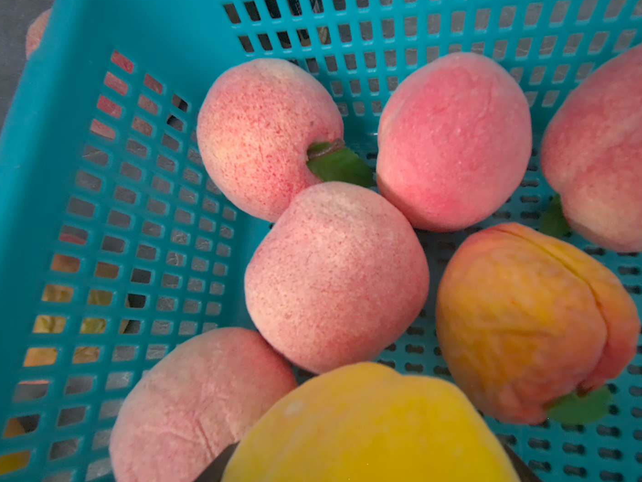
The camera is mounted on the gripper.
- gripper line to the orange peach, vertical (wrist cam) (centimeters; positive means down): -2.4
- planar gripper move to the basket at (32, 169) (centimeters; count right and down as positive): -11.8, -6.4
- L/R of the orange peach w.r.t. gripper: right
- approach-axis distance from the jaw tips to the basket (centimeters): 4.4
- the orange peach forward distance from tips along the gripper's pointing direction (centimeters): 1.8
